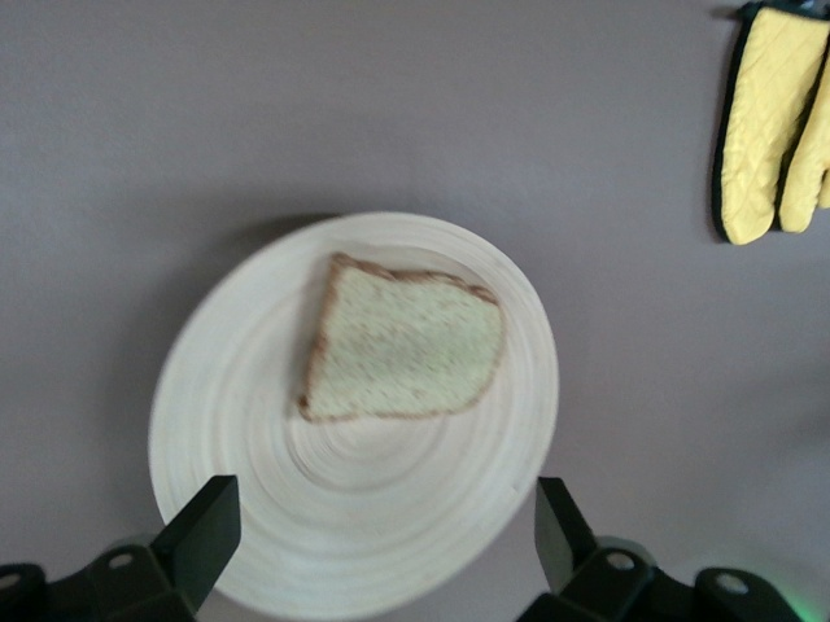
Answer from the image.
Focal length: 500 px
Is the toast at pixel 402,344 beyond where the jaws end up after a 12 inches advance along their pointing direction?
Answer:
No.
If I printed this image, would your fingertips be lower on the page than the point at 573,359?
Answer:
Yes.
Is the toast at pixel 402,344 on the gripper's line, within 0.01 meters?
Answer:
No.
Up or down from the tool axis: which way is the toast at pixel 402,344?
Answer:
Up.
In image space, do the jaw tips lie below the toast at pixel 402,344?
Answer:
Yes.
